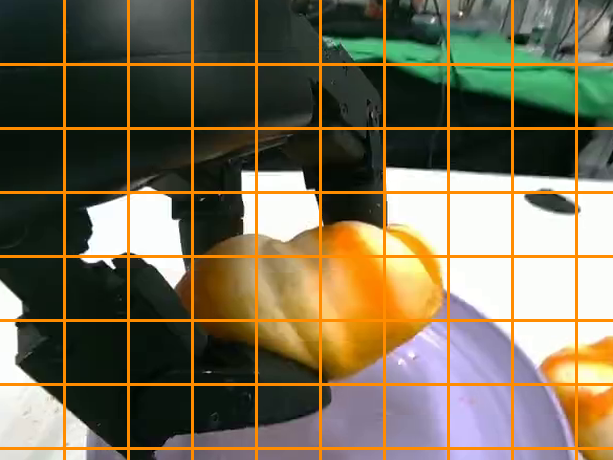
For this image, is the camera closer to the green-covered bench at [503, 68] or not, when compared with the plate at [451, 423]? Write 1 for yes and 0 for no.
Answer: 0
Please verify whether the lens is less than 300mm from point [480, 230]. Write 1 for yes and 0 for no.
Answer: 0
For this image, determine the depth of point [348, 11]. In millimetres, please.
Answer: 1033mm
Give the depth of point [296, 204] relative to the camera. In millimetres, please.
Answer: 398mm
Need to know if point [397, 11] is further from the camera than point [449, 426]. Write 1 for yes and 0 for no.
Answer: 1
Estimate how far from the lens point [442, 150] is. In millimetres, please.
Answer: 712mm
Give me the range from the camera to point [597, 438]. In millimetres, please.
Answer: 172mm
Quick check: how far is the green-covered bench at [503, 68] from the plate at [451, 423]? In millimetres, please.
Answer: 680mm
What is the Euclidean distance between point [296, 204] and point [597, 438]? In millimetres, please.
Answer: 289mm
